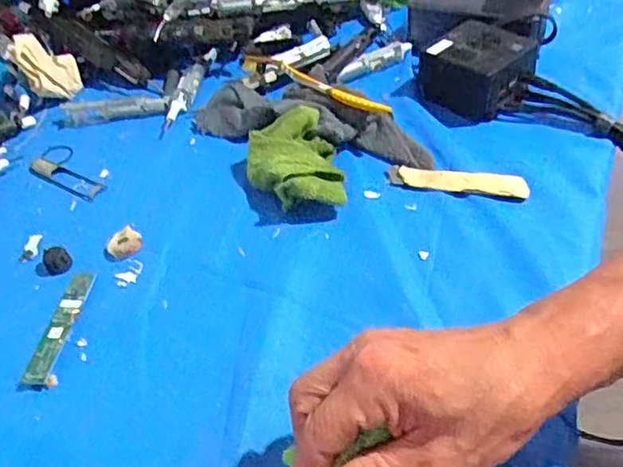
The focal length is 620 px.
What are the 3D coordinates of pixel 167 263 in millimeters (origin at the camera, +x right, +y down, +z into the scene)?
(-108, 22, 464)

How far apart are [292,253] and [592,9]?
1.506ft

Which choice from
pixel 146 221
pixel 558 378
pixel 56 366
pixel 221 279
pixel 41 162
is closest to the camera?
pixel 558 378

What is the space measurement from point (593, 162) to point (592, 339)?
0.880 ft

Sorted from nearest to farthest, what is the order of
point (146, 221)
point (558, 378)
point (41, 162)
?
point (558, 378)
point (146, 221)
point (41, 162)

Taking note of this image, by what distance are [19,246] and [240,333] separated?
0.210 metres

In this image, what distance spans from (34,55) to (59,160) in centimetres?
13.0

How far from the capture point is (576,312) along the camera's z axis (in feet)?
0.918

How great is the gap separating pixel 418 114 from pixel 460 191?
0.102 m

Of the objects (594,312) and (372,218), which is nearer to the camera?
(594,312)

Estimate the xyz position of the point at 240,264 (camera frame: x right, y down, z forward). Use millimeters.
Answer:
(-52, 22, 452)

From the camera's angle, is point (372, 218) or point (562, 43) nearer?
point (372, 218)

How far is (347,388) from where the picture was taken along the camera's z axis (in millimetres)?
268

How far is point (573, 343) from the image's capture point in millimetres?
268

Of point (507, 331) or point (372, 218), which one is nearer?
point (507, 331)

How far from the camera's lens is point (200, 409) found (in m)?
0.373

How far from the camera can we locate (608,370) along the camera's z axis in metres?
0.270

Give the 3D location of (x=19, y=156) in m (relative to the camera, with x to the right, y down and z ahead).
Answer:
(-0.270, -0.071, 0.572)

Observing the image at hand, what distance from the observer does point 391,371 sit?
0.862 feet

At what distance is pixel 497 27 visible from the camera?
56.4 centimetres

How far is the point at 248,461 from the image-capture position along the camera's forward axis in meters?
0.341

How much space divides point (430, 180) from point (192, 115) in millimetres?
242

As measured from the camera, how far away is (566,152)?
50.1cm
